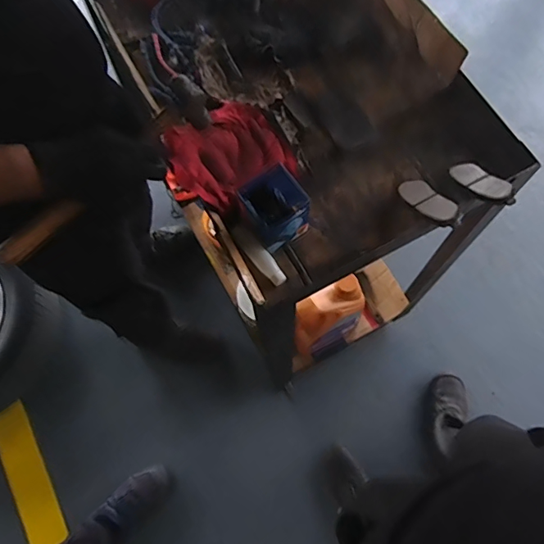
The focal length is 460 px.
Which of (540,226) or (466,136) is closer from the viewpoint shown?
(466,136)

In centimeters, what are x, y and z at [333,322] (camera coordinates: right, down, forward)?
(15.6, 12.9, 116.5)

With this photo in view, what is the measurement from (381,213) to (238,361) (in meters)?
0.80

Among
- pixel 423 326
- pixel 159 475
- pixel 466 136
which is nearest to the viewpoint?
pixel 466 136

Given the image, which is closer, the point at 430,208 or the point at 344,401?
the point at 430,208

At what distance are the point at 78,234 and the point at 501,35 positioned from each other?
1686 mm

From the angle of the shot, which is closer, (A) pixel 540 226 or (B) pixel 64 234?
(B) pixel 64 234

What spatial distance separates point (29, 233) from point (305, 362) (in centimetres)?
83.6

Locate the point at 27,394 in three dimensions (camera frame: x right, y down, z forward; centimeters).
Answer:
(-68.3, 34.4, 130.0)

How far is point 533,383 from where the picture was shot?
1.30m

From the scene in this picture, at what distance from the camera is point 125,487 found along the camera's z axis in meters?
1.17

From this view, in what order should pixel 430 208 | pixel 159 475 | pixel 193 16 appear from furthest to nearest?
pixel 159 475, pixel 193 16, pixel 430 208

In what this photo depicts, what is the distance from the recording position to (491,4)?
5.901 feet

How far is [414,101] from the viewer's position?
29.26 inches

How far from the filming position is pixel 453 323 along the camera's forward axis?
4.470 ft

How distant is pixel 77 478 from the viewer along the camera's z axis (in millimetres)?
1268

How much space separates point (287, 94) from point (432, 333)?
0.89 m

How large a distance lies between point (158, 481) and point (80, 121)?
98.3cm

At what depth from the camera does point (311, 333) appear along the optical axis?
1.19 meters

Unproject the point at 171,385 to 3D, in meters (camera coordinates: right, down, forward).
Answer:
(-0.290, 0.330, 1.338)

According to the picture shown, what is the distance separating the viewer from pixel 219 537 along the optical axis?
122.9 centimetres

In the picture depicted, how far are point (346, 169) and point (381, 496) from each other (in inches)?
18.21

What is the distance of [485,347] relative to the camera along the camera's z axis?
133.9 cm
